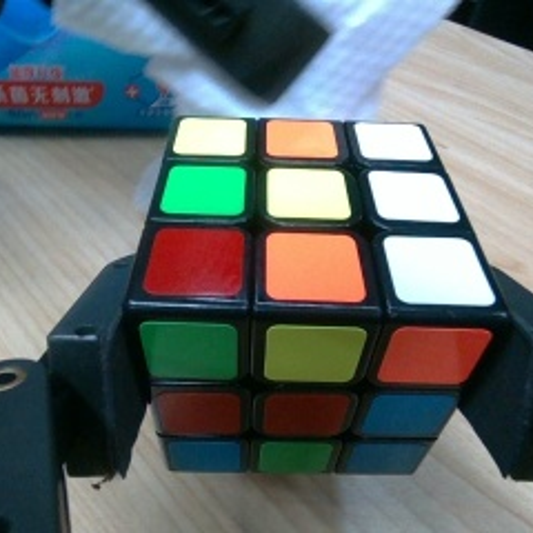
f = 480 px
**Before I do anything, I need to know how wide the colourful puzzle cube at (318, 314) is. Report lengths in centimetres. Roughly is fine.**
6

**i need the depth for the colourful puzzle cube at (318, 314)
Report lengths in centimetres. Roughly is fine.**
7

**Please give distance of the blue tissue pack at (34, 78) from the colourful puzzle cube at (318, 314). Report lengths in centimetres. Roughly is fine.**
21

